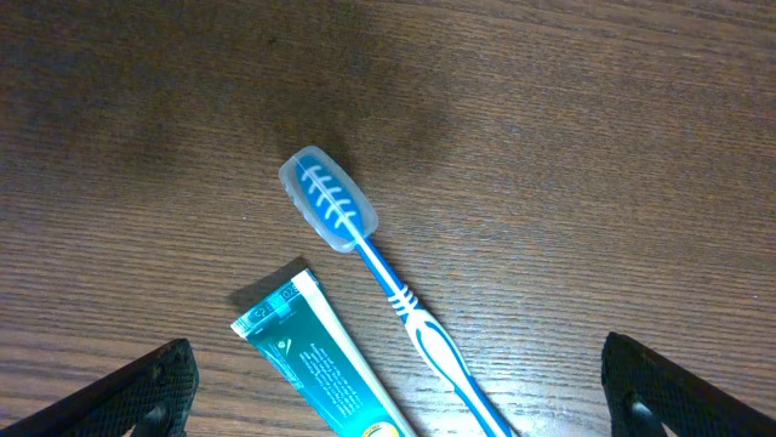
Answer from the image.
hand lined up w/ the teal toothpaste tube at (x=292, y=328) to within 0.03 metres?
no
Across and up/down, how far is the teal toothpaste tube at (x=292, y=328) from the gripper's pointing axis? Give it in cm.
left by 3.4 centimetres / down by 2.7 centimetres
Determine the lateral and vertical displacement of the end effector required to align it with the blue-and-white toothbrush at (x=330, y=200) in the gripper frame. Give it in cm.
left by 1.8 centimetres / up by 2.3 centimetres
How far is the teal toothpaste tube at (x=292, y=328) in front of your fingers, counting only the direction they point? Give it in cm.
4.3 centimetres
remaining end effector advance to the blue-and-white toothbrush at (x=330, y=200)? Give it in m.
0.047 metres
